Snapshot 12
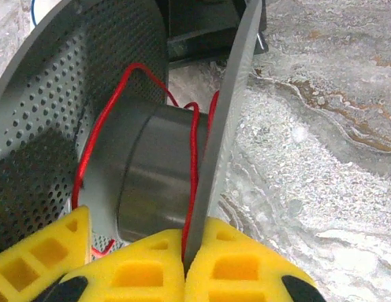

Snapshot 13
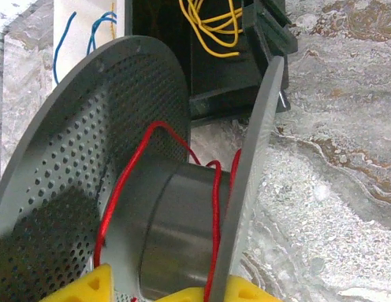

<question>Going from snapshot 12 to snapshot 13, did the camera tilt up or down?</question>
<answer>up</answer>
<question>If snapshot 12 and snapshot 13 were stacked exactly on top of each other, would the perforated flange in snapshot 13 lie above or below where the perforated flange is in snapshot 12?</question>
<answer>below</answer>
